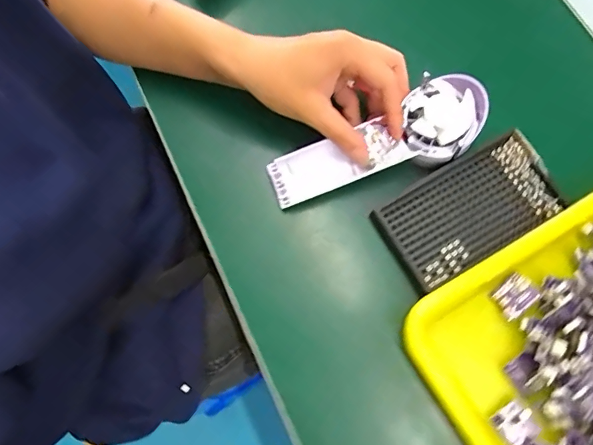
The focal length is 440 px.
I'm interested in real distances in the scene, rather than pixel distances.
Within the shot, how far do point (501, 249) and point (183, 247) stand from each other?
0.937 feet

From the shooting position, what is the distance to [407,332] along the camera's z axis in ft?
1.048

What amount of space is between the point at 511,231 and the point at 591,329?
0.285 ft

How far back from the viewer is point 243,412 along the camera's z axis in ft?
3.237

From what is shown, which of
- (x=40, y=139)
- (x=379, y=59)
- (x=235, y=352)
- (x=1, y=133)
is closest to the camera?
(x=1, y=133)

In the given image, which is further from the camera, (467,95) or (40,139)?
(467,95)

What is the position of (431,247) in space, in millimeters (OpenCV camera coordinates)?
(108, 20, 347)

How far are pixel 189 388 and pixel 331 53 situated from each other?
31.5cm

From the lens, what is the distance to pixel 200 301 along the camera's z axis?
16.94 inches

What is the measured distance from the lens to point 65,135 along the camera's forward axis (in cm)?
33.4

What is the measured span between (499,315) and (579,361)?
5.8cm

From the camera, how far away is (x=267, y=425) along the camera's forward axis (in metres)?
0.967

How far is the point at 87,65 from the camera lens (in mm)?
357

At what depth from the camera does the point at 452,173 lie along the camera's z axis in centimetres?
35.9

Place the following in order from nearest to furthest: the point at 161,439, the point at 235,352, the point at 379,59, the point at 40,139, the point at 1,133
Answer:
the point at 1,133, the point at 40,139, the point at 379,59, the point at 235,352, the point at 161,439

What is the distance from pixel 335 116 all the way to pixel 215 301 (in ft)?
0.718

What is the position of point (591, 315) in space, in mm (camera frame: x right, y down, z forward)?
(215, 68, 319)

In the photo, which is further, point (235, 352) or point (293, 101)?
point (235, 352)

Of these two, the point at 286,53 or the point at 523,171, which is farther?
the point at 523,171

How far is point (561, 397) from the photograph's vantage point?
302mm

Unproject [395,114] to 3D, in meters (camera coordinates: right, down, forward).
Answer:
(0.079, -0.086, 0.345)

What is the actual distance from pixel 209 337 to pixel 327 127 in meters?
0.233

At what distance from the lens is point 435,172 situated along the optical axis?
0.360m
